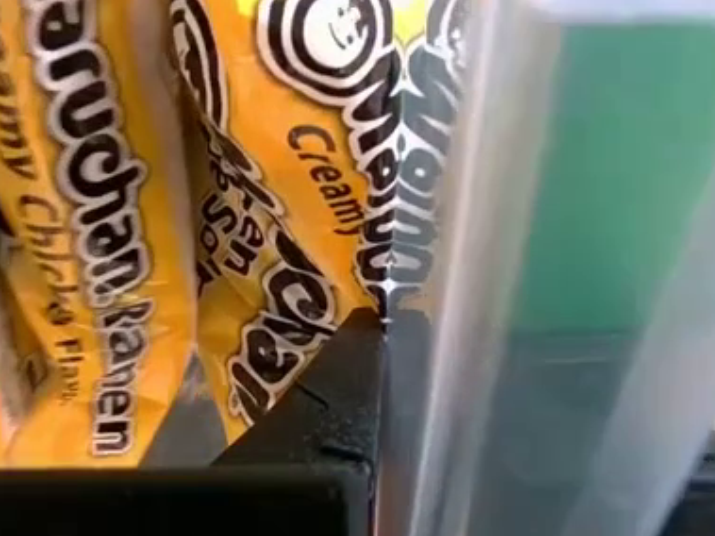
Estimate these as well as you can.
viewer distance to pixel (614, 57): 0.200 meters
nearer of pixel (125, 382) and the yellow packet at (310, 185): the yellow packet at (310, 185)
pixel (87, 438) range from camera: 0.132 meters
